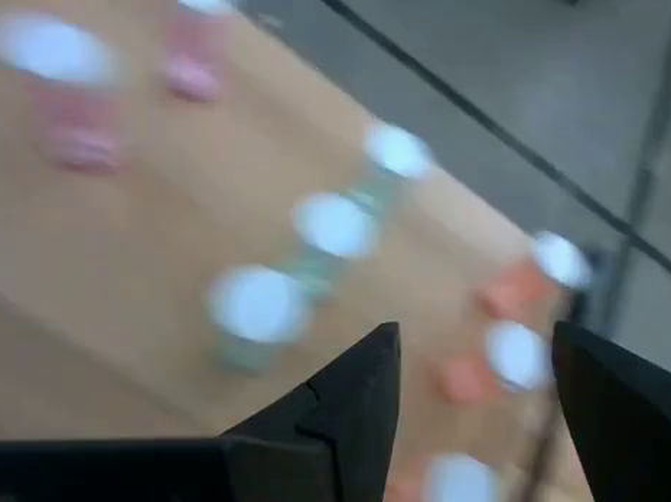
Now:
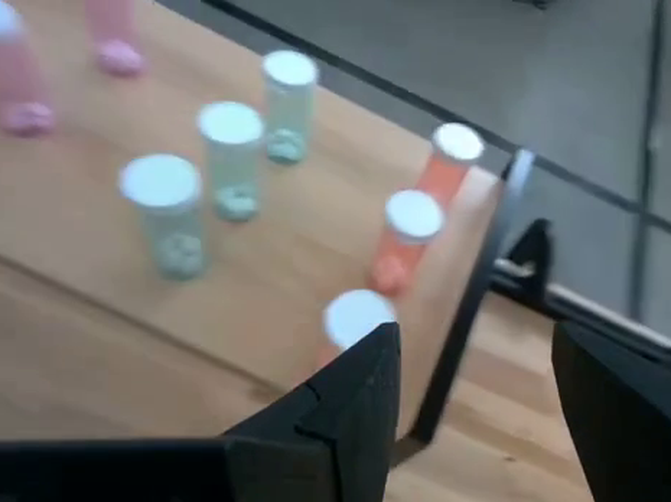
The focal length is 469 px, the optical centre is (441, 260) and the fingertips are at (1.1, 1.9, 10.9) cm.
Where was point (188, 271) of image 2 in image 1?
[251, 370]
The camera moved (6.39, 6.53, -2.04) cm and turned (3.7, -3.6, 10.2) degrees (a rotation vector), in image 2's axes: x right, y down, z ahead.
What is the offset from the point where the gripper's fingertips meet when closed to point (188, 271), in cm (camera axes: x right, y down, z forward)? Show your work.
Match in image 1: (251, 370)
Lens distortion: small
Without the rotation = (251, 370) rotated by (-3.7, 3.6, -10.2) degrees = (306, 429)
Shift in y = 429 − 271 = 158 px
Pixels from centre = 429 − 260 = 169 px
Depth = (focal length × move down − pixels from centre × move ahead) ÷ shift = (469 × 6.53 − 169 × (-2.04)) ÷ 158 = (3062.57 − (-344.76)) ÷ 158 = 3407.33 ÷ 158 = 21.6 cm
Right of the camera = (x − centre x) × depth ÷ focal length = (188 − 441) × 21.6 ÷ 469 = -11.7 cm
Down from the camera = (y − centre y) × depth ÷ focal length = (271 − 260) × 21.6 ÷ 469 = 0.5 cm
Offset = (right, down, depth) − fingertips = (-11.7, 0.5, 21.6) − (1.1, 1.9, 10.9) = (-12.8, -1.4, 10.7) cm
Between the fingers? no
